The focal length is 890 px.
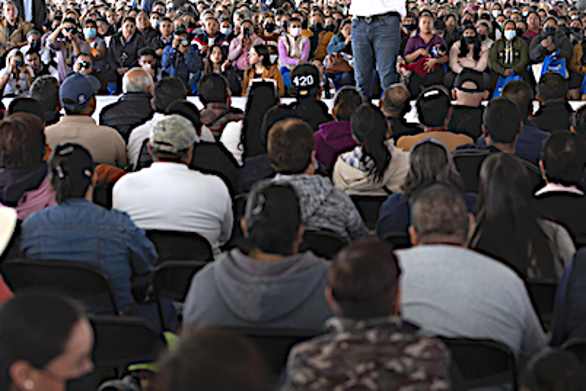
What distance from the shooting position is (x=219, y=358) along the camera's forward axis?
5.15ft

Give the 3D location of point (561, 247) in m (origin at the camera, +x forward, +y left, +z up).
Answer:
(3.31, -1.01, -0.20)

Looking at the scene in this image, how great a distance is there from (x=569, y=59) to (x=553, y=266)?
8.41m

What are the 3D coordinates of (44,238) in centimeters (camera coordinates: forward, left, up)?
(340, 92, -16)

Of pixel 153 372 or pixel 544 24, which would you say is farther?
pixel 544 24

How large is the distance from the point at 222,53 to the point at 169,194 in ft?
22.1

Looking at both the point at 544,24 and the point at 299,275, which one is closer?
the point at 299,275

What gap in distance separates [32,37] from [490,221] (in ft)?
29.6

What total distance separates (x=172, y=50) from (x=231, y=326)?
855 centimetres

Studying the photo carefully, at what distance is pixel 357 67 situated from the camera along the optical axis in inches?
323

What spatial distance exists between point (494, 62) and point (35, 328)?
971 cm

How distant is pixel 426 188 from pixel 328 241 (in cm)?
68

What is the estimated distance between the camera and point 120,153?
557 centimetres

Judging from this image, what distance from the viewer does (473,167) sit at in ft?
16.2

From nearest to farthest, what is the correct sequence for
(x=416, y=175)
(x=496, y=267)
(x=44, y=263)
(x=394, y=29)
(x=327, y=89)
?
(x=496, y=267) → (x=44, y=263) → (x=416, y=175) → (x=394, y=29) → (x=327, y=89)

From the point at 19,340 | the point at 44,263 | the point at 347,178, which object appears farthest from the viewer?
the point at 347,178

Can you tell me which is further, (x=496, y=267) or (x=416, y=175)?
(x=416, y=175)

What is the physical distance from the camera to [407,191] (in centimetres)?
383

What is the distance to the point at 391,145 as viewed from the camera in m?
4.87

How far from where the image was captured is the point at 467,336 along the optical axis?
2598 mm

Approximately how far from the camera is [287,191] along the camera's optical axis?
9.23 ft

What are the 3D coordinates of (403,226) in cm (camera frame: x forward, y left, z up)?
(388, -48, -14)

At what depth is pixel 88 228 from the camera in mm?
3411
